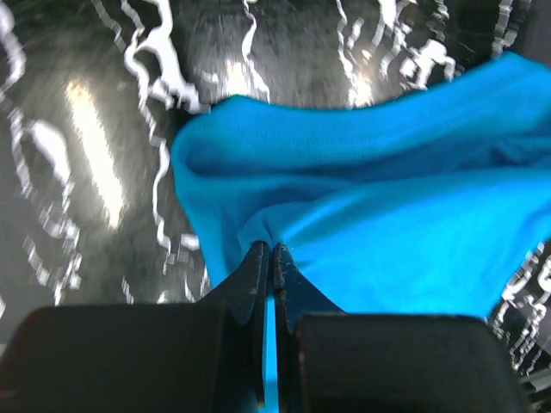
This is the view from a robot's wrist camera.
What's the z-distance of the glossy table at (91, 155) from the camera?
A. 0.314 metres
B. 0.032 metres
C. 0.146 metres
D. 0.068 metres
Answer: C.
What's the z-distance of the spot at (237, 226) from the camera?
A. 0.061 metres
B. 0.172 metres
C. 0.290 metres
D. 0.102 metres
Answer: B.
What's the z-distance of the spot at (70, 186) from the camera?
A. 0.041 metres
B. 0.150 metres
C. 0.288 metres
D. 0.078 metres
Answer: B.
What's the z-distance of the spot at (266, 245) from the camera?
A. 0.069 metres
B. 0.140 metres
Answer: B.
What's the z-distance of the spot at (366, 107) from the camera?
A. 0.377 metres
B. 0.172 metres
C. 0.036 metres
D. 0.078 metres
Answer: B.
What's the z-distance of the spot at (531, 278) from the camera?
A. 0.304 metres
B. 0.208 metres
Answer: A.
